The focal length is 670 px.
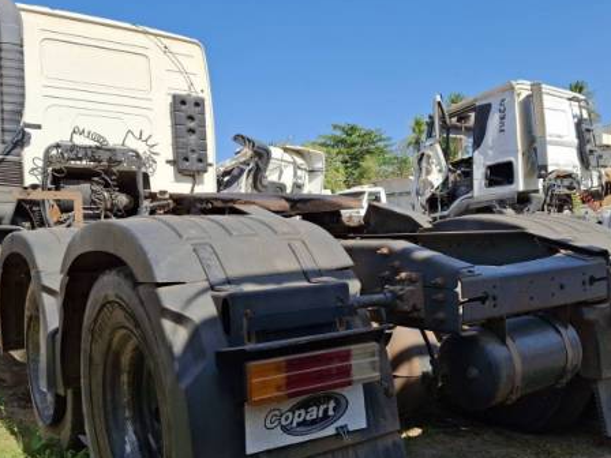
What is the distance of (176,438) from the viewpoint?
6.14 feet

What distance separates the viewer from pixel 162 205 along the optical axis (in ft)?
14.4

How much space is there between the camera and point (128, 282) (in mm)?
2250

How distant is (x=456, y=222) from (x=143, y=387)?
185 cm

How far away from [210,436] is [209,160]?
391cm

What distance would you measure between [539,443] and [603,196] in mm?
10575

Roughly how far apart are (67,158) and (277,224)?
2946 mm

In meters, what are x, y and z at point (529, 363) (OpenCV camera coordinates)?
(0.85, 0.51, 2.50)

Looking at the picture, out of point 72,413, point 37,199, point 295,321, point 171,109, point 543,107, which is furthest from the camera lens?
point 543,107

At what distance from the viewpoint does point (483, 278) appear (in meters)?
2.35

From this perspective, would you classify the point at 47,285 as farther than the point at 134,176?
No

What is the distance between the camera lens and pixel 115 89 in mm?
5292

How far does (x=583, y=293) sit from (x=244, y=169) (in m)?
4.58

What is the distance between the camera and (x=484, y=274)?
2381mm

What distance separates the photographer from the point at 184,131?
5.48 metres

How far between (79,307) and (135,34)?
3.36 meters

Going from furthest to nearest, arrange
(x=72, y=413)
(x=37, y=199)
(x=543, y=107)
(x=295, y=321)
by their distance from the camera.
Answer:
1. (x=543, y=107)
2. (x=37, y=199)
3. (x=72, y=413)
4. (x=295, y=321)

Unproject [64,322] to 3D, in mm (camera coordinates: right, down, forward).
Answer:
(-996, 389, 2801)

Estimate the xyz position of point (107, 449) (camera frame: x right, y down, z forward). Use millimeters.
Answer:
(-756, 840, 2545)

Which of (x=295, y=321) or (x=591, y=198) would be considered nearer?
(x=295, y=321)

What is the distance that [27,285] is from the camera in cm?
405

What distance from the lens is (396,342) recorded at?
2.90 m

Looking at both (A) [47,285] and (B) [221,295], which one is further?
(A) [47,285]
